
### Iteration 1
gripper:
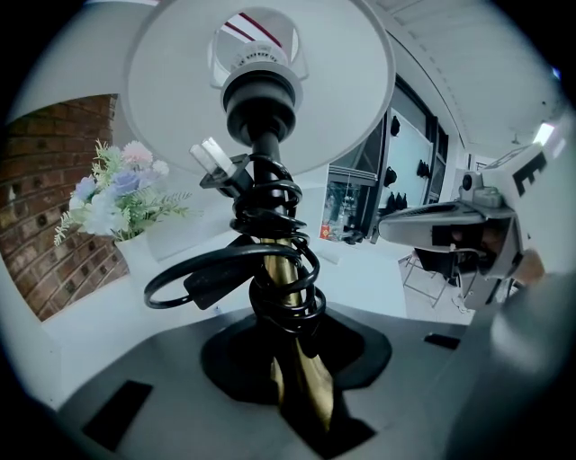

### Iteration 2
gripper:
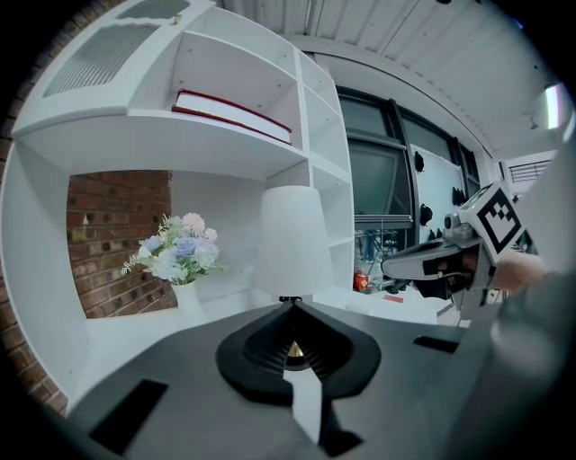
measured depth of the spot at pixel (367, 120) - 1.2 m
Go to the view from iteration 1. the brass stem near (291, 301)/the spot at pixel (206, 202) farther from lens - the spot at pixel (206, 202)
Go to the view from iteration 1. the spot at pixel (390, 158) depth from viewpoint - 1.4 m
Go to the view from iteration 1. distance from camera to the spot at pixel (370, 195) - 1.4 m
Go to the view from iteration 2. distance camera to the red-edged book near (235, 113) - 0.2 m
